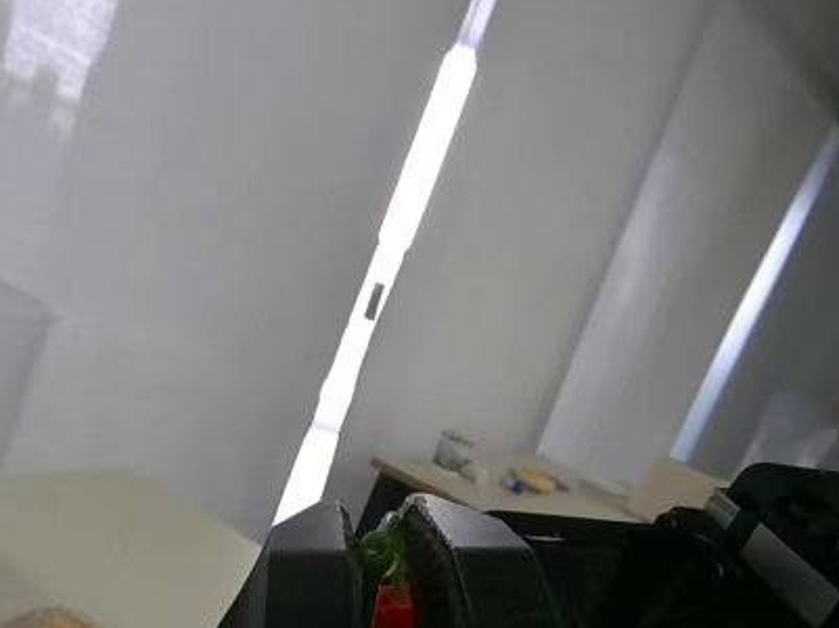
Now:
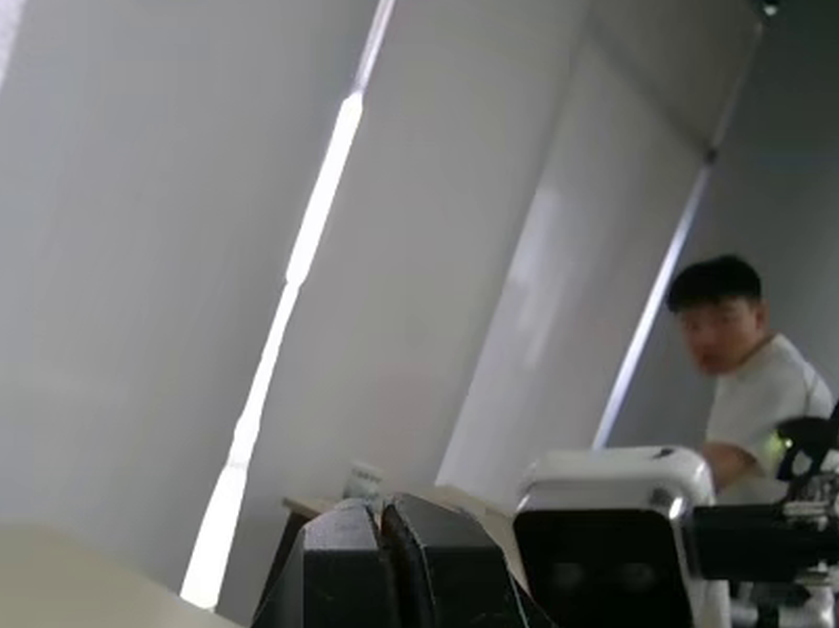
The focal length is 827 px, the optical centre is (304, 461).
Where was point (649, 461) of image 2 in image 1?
moved
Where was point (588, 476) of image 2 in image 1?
moved
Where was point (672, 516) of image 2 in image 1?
moved
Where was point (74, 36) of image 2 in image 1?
out of view
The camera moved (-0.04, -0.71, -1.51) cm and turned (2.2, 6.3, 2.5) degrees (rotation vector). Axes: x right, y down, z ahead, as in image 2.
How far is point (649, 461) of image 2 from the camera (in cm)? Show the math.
In image 1: it moved, so can't triangulate
Estimated depth ≈ 21.0 cm
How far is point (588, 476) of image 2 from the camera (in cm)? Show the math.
In image 1: it moved, so can't triangulate
Estimated depth ≈ 21.3 cm
